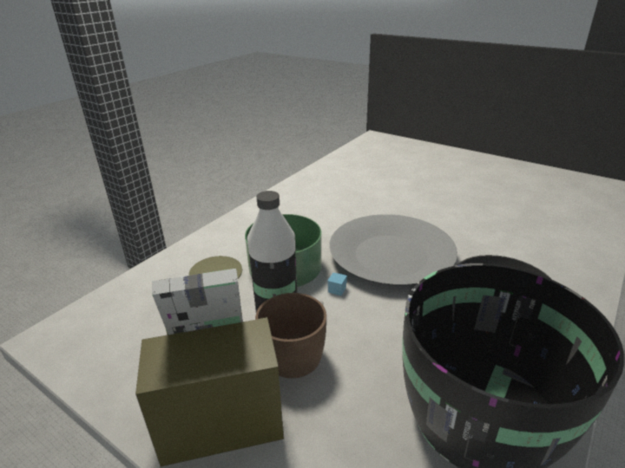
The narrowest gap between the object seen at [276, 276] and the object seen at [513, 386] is 0.177 m.
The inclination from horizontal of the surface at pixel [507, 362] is 71°.
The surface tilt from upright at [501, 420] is 2°.
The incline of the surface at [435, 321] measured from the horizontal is 83°.
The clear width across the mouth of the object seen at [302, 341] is 0.086 m.
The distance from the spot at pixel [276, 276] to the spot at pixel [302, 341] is 0.105 m.
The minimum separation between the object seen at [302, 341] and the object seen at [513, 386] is 0.102 m.
